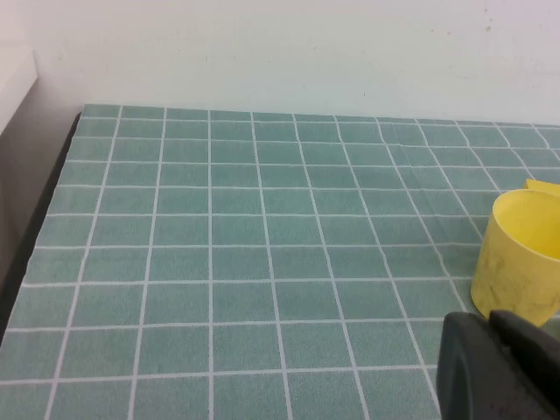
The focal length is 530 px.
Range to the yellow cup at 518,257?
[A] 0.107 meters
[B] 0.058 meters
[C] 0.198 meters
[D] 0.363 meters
[D] 0.363 meters
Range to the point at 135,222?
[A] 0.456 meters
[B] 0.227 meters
[A] 0.456 meters
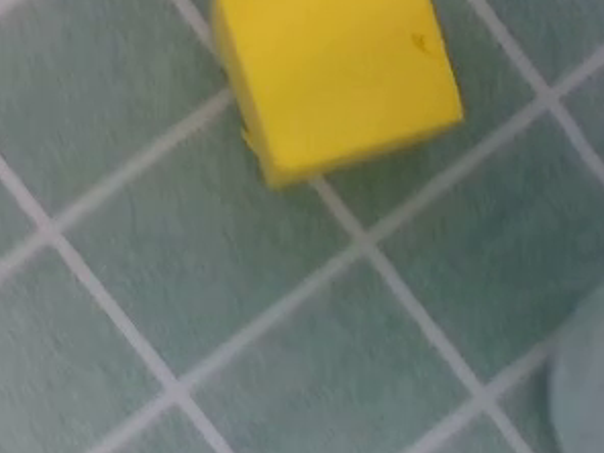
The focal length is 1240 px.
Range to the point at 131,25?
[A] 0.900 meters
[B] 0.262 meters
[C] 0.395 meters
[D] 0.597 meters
[B] 0.262 meters
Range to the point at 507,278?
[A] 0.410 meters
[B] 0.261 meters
[B] 0.261 meters
